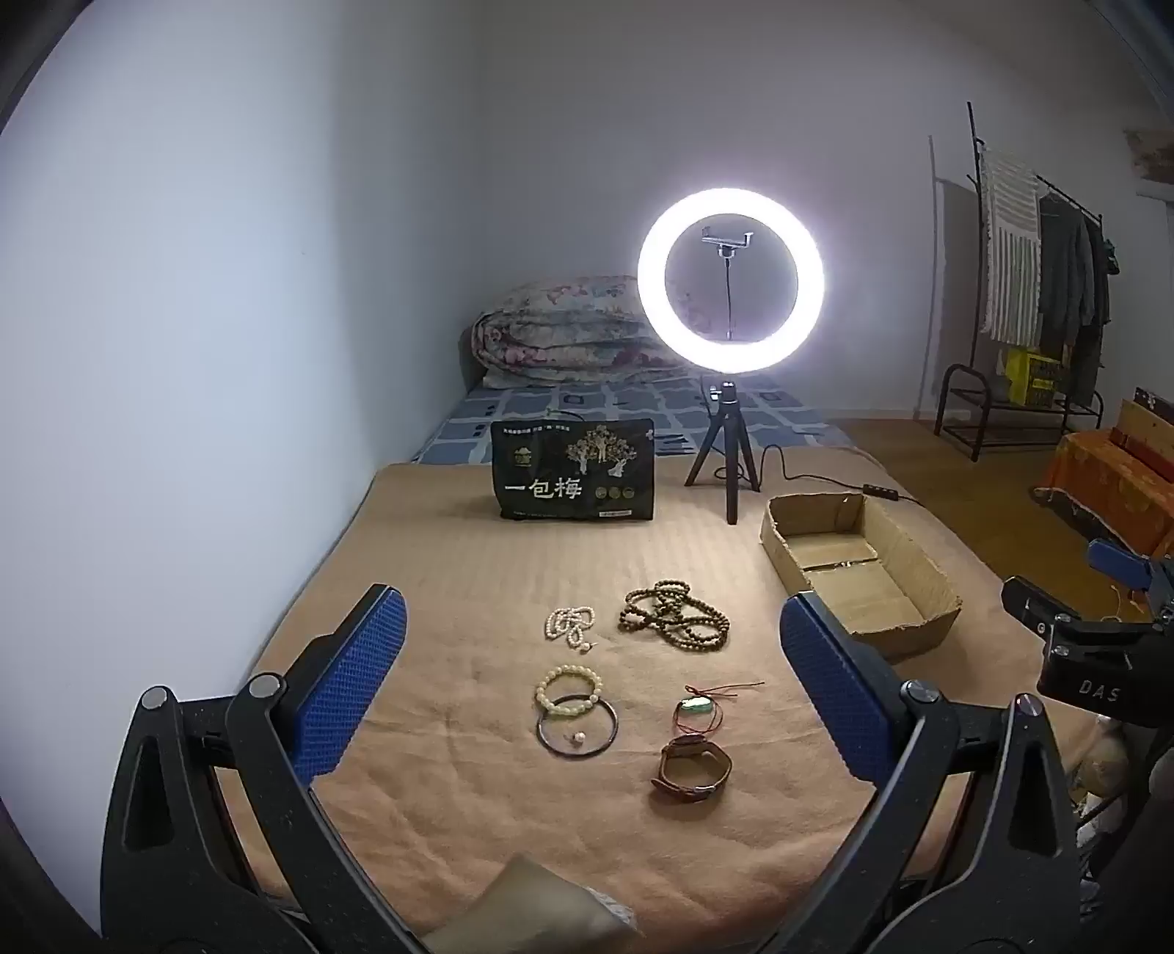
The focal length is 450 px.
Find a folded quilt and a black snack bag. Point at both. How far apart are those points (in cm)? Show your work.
Folded quilt: pixel (566, 338), depth ≈ 134.7 cm
Black snack bag: pixel (574, 470), depth ≈ 64.7 cm
Difference across the image ≈ 39.6 cm
Depth difference = 134.7 - 64.7 = 70.0 cm
Distance = √(difference across the image² + depth difference²) = √(39.6² + 70.0²) = 80.4 cm
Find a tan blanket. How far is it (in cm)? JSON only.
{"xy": [456, 808], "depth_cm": 26.9}
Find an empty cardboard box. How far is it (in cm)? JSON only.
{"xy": [918, 580], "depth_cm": 42.3}
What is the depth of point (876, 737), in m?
0.059
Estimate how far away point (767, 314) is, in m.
0.570
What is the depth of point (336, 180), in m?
0.551
